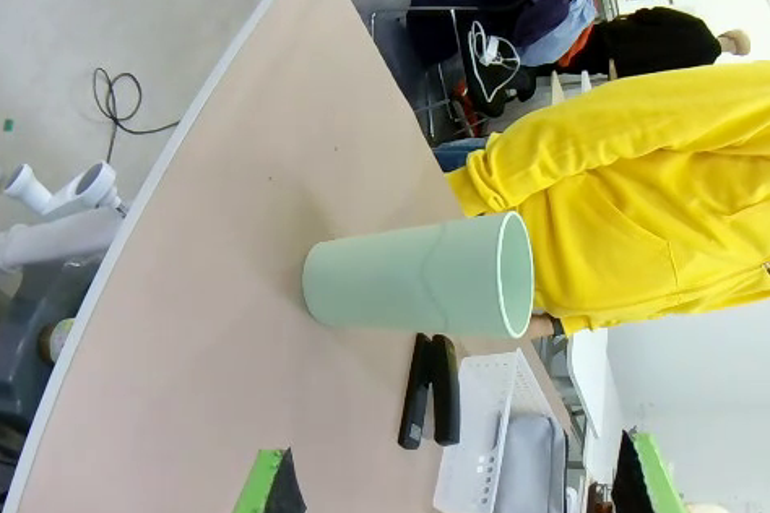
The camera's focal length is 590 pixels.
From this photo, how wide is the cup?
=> Probably around 7.2 cm.
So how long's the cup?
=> About 17.6 cm.
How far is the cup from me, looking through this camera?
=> It's 37.7 cm away.
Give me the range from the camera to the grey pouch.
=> Approximately 76.9 cm.
